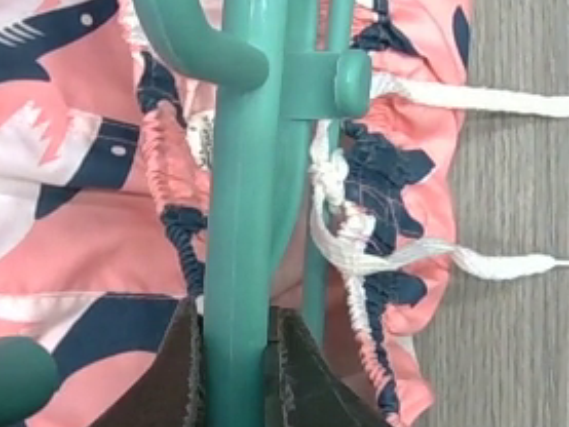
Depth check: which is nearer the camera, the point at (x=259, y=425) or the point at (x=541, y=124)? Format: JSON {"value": "point at (x=259, y=425)"}
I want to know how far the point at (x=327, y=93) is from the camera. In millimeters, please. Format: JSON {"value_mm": 126}
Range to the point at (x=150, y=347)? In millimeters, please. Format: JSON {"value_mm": 234}
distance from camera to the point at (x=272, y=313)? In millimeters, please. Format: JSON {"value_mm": 138}
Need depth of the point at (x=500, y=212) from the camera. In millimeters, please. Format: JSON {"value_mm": 260}
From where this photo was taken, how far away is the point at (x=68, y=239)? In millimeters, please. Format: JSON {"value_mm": 239}
